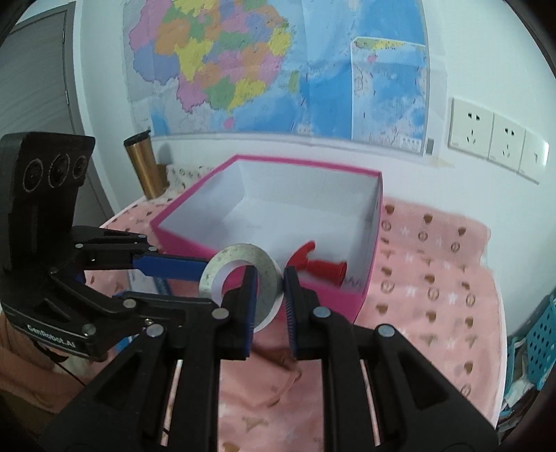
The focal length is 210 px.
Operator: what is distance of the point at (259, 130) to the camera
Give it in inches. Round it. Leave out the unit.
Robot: 16
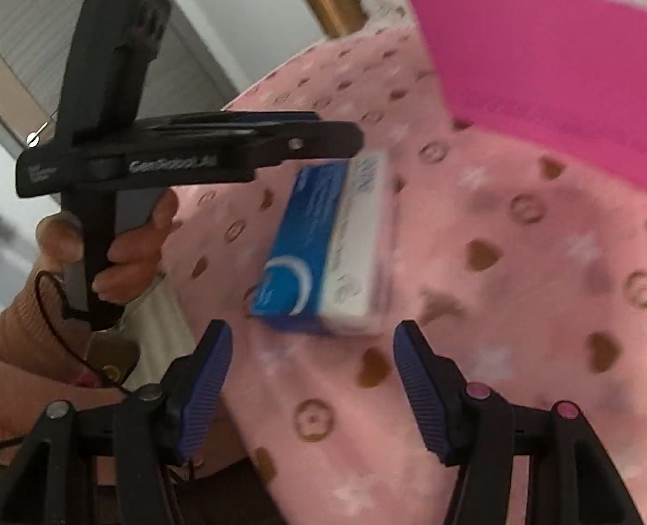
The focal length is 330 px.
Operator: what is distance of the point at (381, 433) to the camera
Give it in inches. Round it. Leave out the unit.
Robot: 5
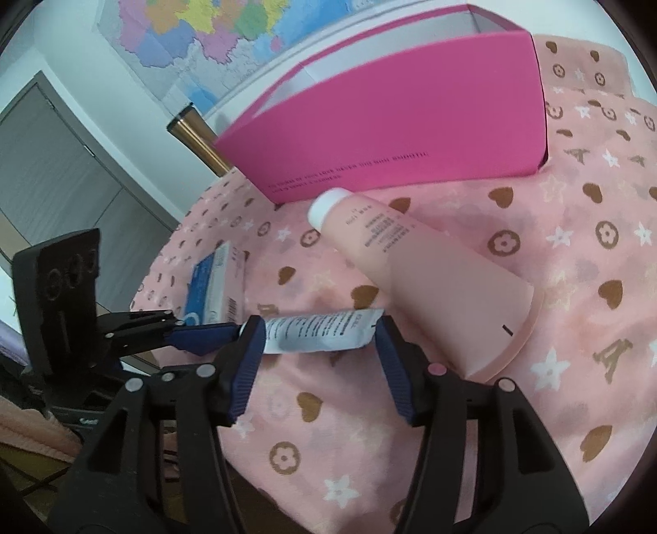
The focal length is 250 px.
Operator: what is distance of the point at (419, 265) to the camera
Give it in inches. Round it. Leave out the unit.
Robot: 5
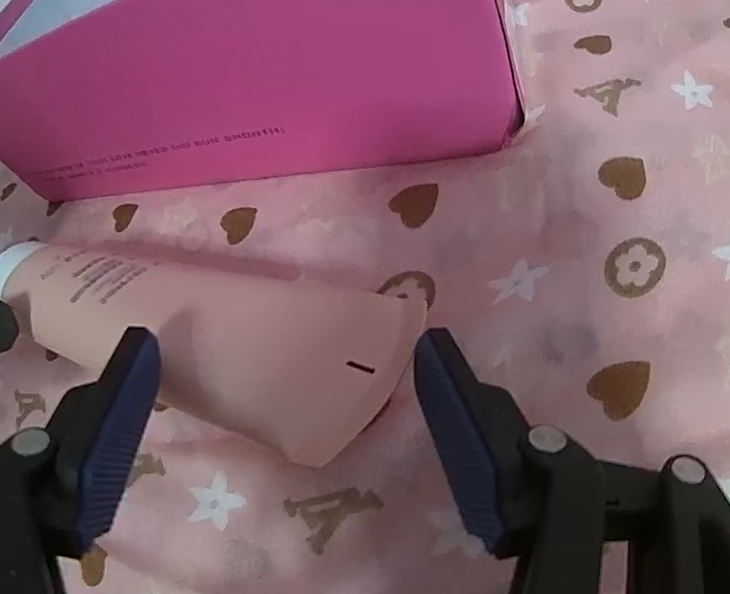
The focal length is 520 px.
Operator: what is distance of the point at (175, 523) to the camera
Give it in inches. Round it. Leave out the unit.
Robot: 6
